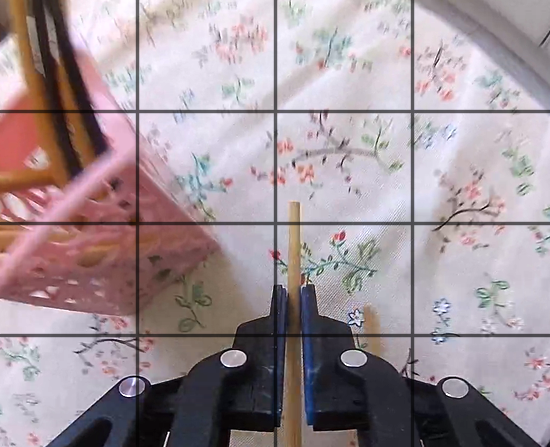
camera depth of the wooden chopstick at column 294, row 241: 15 cm.
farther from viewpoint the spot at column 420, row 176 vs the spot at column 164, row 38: The spot at column 164, row 38.
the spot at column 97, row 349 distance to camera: 16 cm.
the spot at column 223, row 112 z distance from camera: 19 cm.
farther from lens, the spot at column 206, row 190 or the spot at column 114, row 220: The spot at column 206, row 190.
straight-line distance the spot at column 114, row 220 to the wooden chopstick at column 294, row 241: 8 cm.
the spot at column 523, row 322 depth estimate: 14 cm.
